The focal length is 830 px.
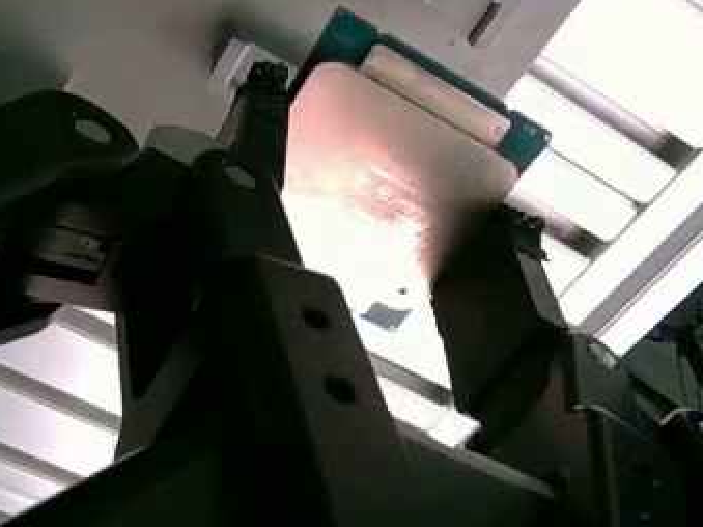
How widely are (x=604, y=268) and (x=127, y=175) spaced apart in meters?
0.204

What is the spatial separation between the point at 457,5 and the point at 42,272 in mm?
143

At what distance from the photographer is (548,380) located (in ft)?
0.392

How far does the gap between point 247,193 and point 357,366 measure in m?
0.033

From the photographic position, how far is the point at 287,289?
0.088 metres

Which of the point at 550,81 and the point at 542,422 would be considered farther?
the point at 550,81

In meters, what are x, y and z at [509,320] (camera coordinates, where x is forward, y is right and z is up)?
(0.132, 0.025, -0.009)

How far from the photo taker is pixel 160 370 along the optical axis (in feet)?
0.322

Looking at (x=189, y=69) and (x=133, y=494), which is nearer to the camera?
(x=133, y=494)

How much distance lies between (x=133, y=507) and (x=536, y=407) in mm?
65

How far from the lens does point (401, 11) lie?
0.709ft

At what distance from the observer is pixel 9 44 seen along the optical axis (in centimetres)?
22.3

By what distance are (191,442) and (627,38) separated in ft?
0.645

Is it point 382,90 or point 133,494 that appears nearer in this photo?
point 133,494

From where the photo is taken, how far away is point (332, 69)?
134 mm

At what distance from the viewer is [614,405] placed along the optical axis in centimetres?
10.9

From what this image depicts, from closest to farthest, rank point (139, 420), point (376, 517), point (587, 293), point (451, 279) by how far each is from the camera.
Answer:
point (376, 517)
point (139, 420)
point (451, 279)
point (587, 293)

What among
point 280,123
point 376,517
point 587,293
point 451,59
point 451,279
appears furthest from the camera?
point 587,293

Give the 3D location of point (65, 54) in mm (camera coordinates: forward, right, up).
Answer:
(225, -80, 58)

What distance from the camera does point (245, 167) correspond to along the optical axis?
11.2cm

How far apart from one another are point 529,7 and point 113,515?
0.187m

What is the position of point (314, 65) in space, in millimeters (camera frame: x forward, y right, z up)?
(135, -6, 33)

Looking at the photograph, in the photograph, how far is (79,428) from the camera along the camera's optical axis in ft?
1.043
